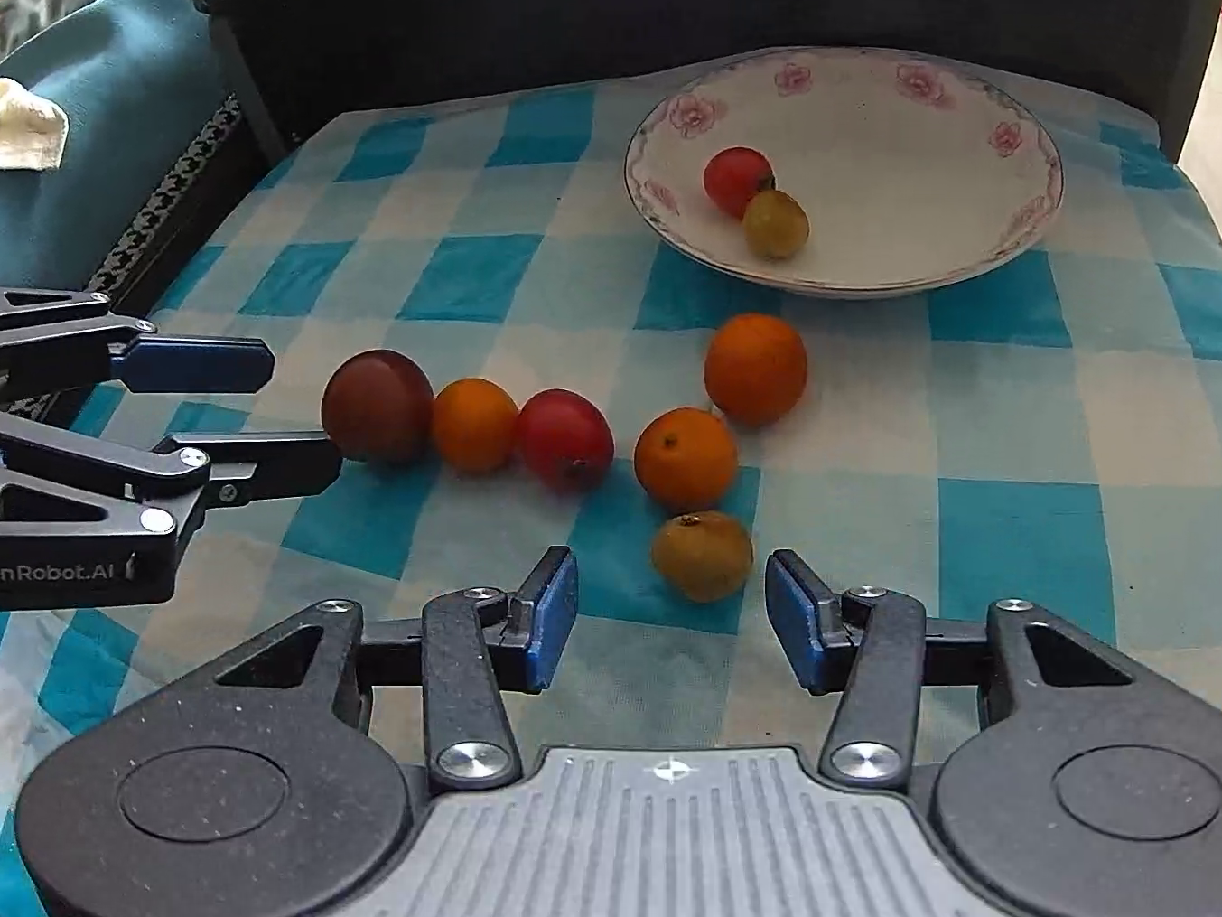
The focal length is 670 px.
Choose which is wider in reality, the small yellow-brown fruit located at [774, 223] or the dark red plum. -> the dark red plum
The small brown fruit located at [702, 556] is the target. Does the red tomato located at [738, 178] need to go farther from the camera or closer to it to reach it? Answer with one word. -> closer
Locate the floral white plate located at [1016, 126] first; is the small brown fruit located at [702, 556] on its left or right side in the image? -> left
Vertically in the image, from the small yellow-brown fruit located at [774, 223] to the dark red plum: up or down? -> down
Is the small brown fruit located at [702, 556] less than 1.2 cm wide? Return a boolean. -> false
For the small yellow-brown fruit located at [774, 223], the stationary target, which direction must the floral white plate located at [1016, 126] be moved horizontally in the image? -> left
